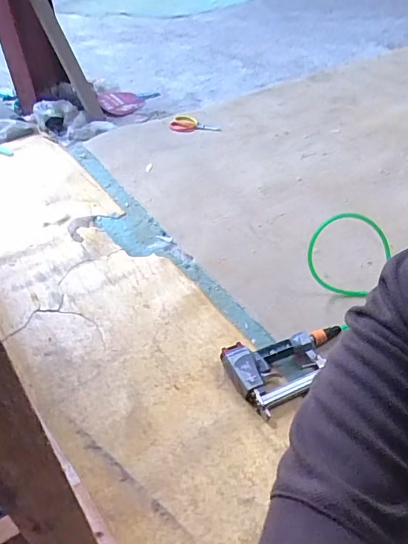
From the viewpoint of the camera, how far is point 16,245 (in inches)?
42.97

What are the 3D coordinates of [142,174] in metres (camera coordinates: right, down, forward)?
(-0.185, -0.294, 1.309)

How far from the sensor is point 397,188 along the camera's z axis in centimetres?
120.3

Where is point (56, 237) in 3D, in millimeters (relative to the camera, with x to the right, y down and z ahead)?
(-376, -89, 1114)

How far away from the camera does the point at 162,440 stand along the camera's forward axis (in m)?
0.727

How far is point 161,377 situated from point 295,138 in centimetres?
93.9

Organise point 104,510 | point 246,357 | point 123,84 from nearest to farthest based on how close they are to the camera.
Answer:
point 104,510
point 246,357
point 123,84

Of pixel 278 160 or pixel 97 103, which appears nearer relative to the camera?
pixel 278 160

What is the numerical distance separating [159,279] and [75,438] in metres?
0.396

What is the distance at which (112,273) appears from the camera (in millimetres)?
1022

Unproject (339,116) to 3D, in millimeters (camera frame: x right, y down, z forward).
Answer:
(473, -540, 1515)

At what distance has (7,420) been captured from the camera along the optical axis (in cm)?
24.5

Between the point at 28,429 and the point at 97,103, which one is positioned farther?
the point at 97,103

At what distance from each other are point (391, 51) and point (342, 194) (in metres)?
1.086

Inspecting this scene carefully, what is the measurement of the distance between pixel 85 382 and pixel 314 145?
1.007 m

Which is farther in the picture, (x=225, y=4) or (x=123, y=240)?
(x=225, y=4)

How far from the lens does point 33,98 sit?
158.0 cm

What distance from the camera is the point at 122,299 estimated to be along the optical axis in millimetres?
962

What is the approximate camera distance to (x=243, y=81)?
67.43 inches

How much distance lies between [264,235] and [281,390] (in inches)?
17.65

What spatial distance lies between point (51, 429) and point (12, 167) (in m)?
0.923

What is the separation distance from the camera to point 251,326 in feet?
2.964

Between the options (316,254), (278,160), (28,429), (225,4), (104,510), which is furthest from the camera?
(225,4)
